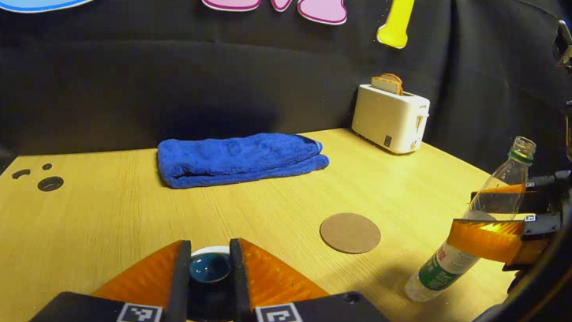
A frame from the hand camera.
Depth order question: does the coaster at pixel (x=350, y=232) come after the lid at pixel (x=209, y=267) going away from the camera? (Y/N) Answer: Y.
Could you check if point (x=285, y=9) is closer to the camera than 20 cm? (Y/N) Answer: N.
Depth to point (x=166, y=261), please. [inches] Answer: 4.3 in.
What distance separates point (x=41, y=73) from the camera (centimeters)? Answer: 24.8 cm.
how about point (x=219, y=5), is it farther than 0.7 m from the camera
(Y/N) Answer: N.
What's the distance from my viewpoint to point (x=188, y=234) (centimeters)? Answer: 30.7 cm.
